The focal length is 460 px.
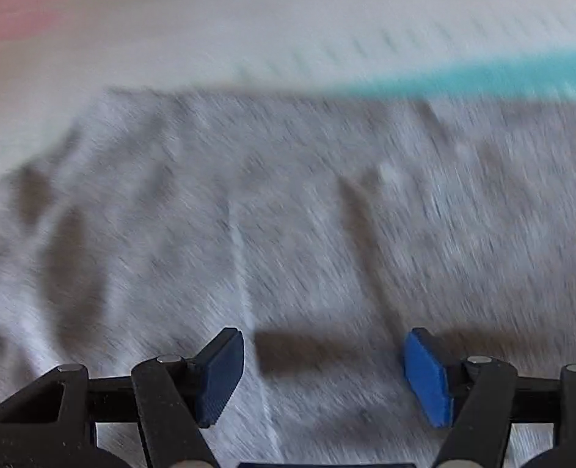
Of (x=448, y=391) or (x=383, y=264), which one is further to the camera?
(x=383, y=264)

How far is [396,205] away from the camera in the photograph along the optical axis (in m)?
0.230

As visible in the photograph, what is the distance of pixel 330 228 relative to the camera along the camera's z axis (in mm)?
227

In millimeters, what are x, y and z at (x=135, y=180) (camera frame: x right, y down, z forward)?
(-89, -31, 257)

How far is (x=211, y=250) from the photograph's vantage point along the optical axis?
230 millimetres

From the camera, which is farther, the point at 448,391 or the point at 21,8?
the point at 21,8

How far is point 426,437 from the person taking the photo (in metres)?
0.167

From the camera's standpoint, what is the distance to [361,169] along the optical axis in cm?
24.3

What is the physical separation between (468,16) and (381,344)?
26.1 cm

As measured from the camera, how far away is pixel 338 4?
33.1 centimetres

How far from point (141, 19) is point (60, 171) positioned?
0.560 feet

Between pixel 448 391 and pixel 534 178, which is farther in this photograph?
pixel 534 178

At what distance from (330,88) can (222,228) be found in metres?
0.115

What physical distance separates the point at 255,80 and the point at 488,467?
0.276 meters

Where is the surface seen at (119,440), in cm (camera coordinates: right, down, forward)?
(-7.4, 8.8, 17.3)

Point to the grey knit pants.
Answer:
[262, 223]

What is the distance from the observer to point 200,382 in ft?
0.356

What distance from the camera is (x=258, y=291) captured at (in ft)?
0.707
